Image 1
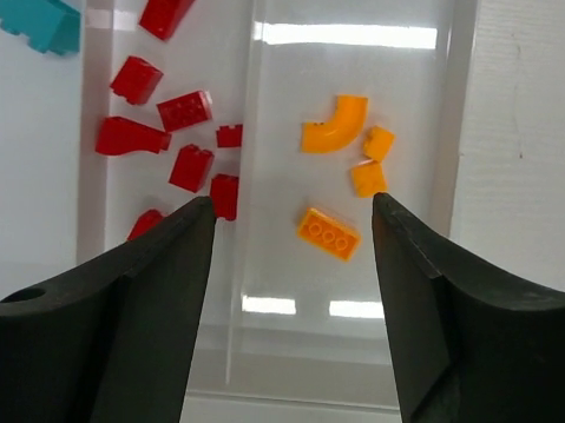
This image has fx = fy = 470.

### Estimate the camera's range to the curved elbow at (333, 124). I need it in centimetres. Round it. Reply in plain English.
Looks like 25 centimetres.

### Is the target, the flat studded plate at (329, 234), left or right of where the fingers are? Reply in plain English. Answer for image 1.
The answer is right.

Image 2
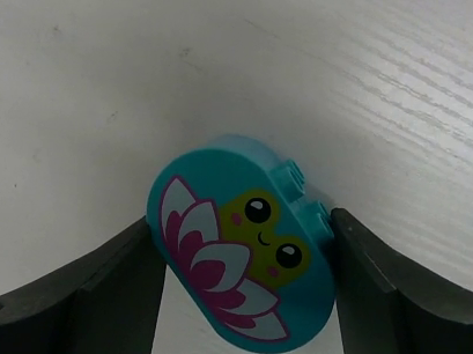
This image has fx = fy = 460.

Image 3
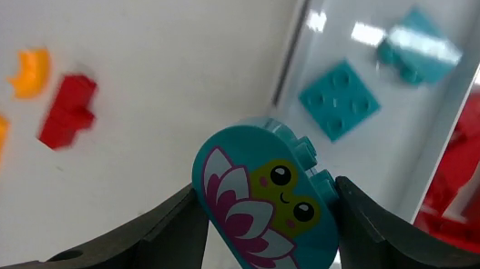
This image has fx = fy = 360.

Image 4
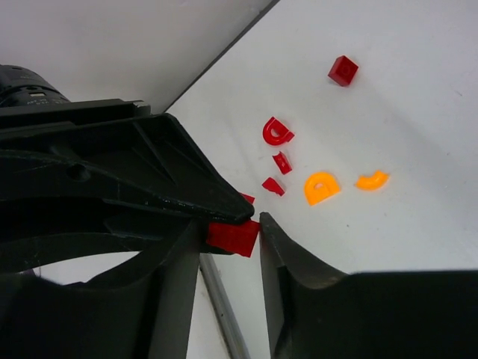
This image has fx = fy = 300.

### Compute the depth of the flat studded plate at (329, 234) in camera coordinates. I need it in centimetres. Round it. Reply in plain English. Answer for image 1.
Estimated at 25 centimetres.

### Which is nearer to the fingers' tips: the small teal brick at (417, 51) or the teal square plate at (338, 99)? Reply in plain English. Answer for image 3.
I'd say the teal square plate.

